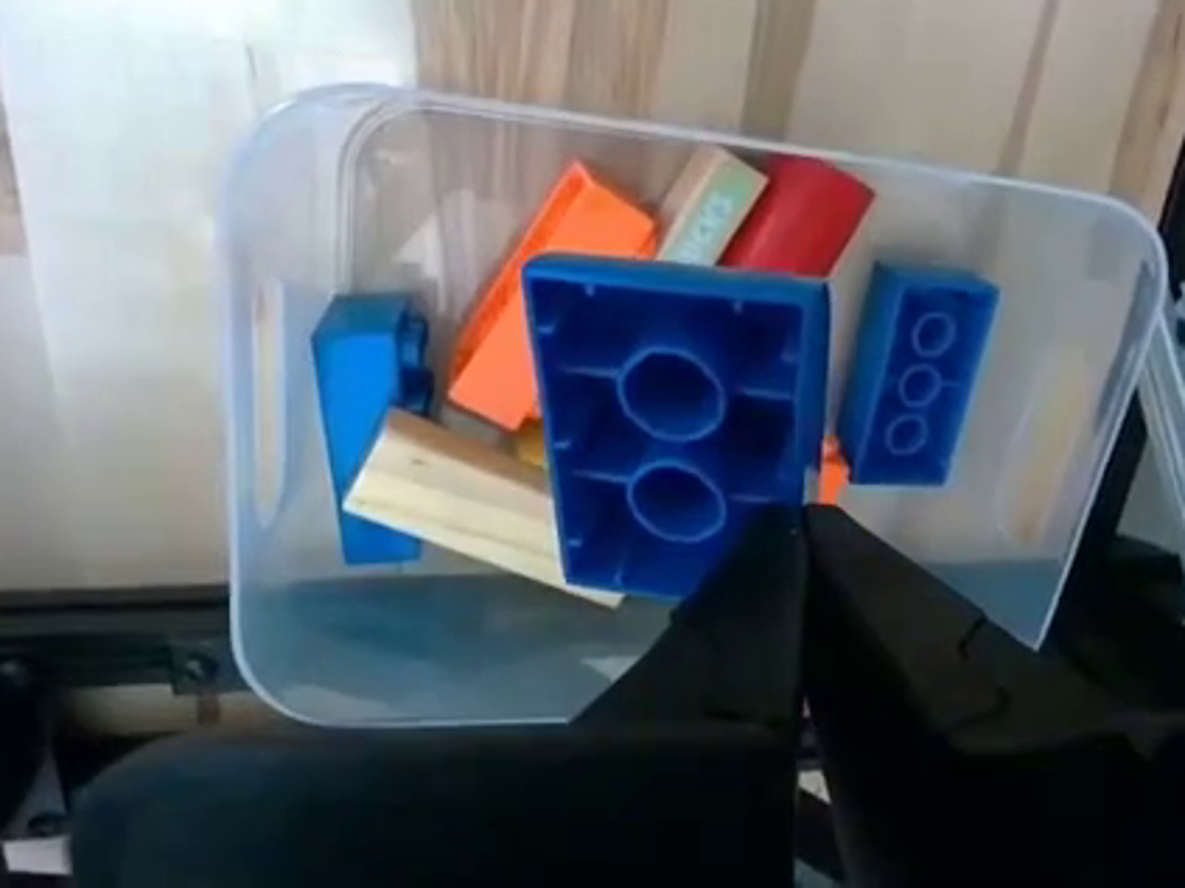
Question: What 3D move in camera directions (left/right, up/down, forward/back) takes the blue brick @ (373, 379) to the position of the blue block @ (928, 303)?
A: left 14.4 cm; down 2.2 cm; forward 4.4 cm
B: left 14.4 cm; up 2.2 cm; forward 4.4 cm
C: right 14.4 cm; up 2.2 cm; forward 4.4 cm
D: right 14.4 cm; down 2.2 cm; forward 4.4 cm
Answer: C: right 14.4 cm; up 2.2 cm; forward 4.4 cm

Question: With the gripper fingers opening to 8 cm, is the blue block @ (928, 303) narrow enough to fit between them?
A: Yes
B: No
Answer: A: Yes

